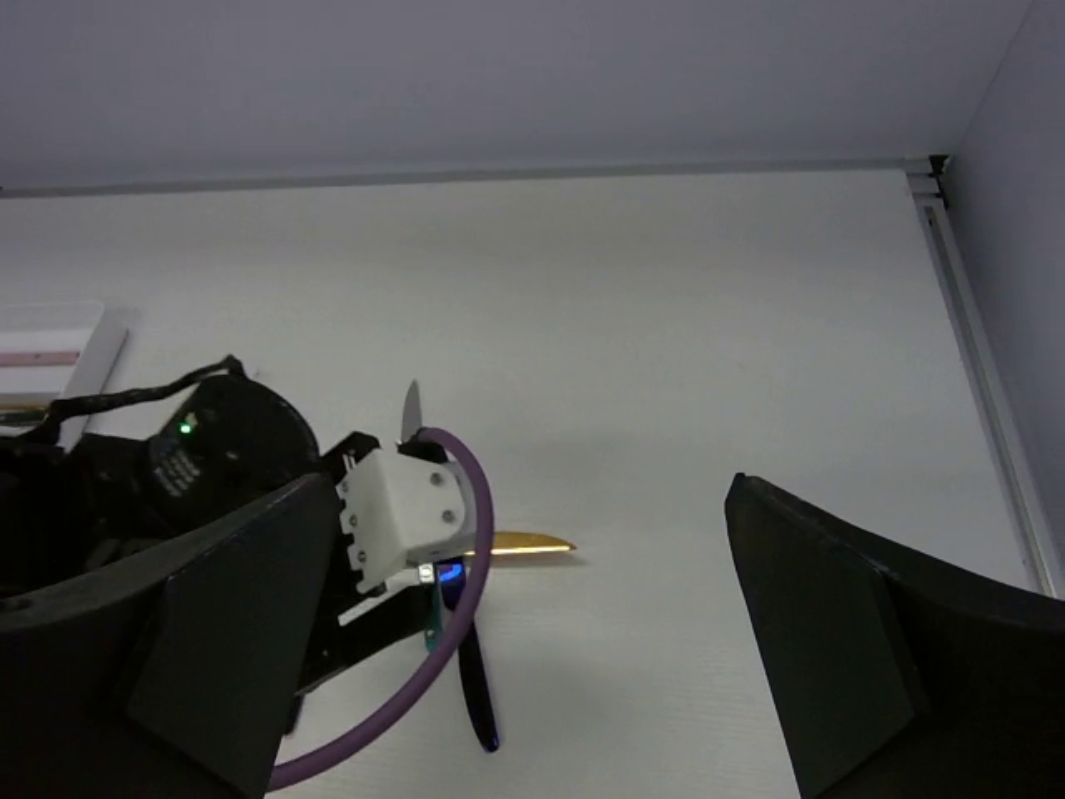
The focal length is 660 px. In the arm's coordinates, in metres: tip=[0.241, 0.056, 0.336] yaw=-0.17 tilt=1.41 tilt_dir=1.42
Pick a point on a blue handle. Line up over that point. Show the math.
Blue handle: at (478, 699)
Where the gripper would land: (589, 691)
Gap right in the image ~ -0.074 m
Gap up in the image ~ -0.005 m
Image right, in the arm's axes = (cos(yaw), sin(yaw)) = (cos(-0.17), sin(-0.17)) = (0.986, -0.169)
Image up, in the arm's axes = (-sin(yaw), cos(yaw)) = (0.169, 0.986)
Move = gap right * image right + gap up * image up = -0.074 * (0.986, -0.169) + (-0.005) * (0.169, 0.986) = (-0.074, 0.008) m
Goal = tip + move = (0.241, 0.056) + (-0.074, 0.008) = (0.167, 0.064) m
Length of the move = sqrt((-0.074)**2 + 0.008**2) = 0.074 m
Already lined up (within 0.02 m)? 0.074 >= 0.02, so no
